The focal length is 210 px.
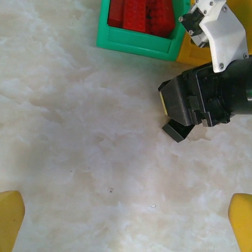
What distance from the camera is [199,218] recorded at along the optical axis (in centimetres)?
26.7

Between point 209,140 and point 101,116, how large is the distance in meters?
0.17

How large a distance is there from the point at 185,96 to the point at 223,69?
4.9 cm

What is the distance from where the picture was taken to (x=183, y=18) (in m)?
0.22

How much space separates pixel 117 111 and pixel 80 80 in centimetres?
6.9

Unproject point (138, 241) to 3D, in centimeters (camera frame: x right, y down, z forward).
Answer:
(1.5, 13.6, 24.0)

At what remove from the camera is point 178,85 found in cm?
23.6

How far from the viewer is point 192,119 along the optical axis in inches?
9.52

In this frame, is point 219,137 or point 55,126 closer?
point 55,126

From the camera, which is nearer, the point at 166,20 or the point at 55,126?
the point at 55,126

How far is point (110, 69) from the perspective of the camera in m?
0.31

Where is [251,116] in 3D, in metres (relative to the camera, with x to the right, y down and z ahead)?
(0.215, -0.017, 0.351)

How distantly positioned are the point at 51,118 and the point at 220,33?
21.4cm

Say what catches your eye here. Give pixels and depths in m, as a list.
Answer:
- green container [133, 44]: 0.292 m
- black lego [176, 132]: 0.276 m

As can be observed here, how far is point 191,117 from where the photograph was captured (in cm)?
24.4

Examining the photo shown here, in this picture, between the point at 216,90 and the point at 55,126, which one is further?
the point at 55,126

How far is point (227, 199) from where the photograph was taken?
0.939 ft

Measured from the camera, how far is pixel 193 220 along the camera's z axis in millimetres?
265
